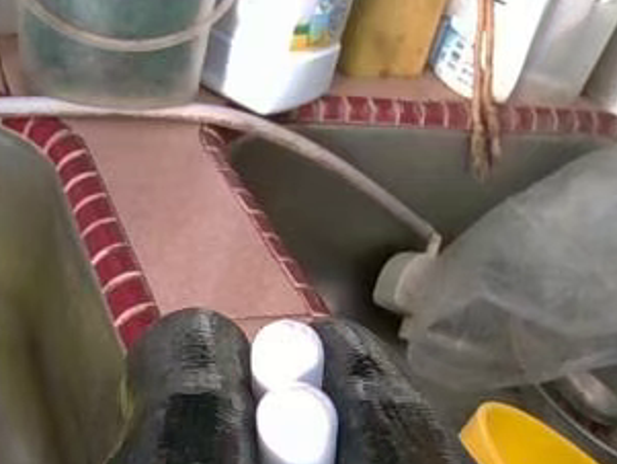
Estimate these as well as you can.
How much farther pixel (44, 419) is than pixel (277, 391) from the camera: thirty-three centimetres.
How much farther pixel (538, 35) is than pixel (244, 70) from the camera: twelve centimetres.
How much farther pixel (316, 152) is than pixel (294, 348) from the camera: forty-one centimetres.
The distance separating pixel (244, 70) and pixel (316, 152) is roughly six centimetres.
